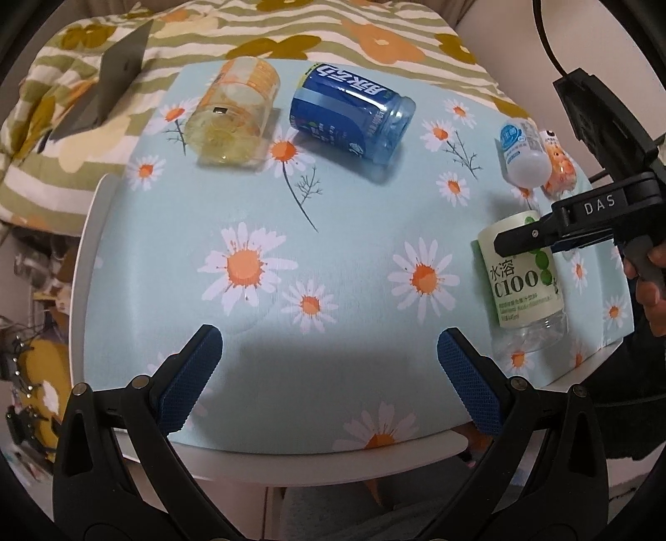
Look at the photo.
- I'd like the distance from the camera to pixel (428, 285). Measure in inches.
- Around 7.4 in.
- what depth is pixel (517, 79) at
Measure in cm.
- Around 66.9 cm.
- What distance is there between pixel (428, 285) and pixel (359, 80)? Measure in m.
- Around 0.169 m.
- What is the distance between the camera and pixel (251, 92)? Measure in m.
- Around 0.153 m.
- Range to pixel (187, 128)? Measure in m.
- Around 0.147 m.
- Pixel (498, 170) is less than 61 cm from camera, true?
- Yes.
